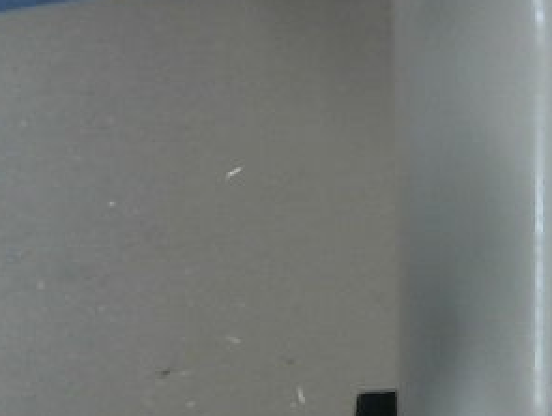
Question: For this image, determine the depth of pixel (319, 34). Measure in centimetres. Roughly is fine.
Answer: around 21 cm

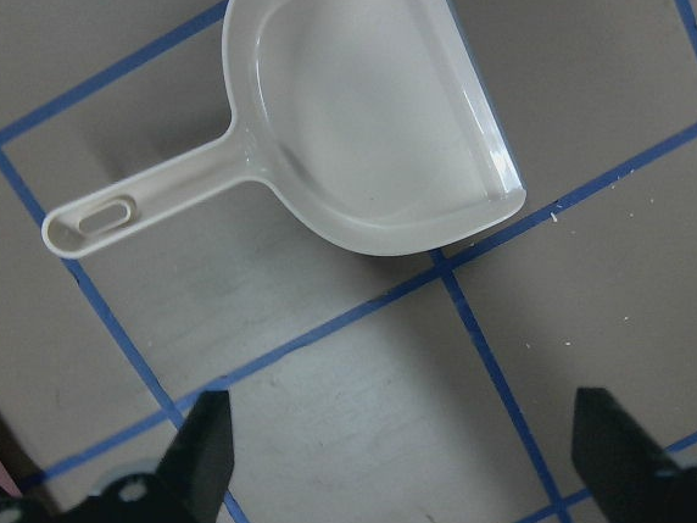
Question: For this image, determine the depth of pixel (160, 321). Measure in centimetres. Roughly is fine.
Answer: around 44 cm

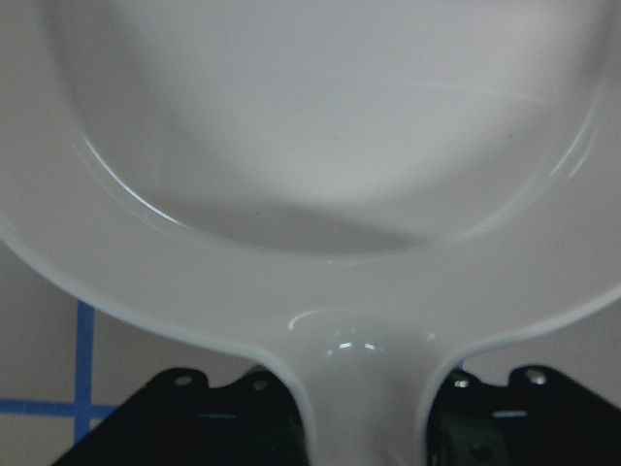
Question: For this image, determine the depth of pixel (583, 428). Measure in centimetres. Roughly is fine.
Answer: around 9 cm

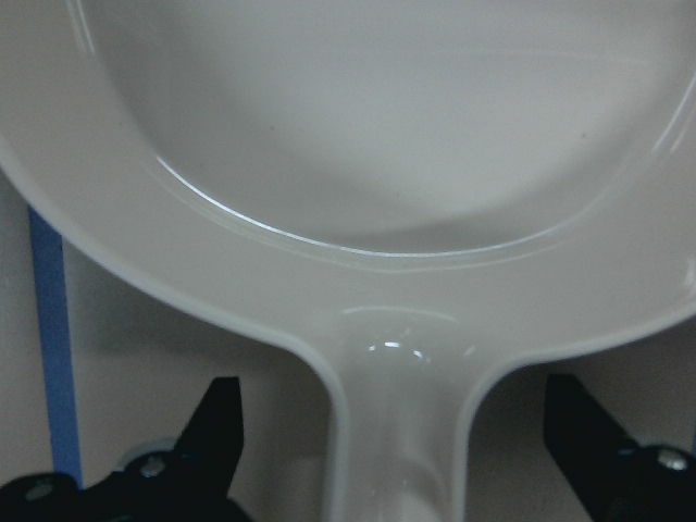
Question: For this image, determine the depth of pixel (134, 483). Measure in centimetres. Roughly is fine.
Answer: around 9 cm

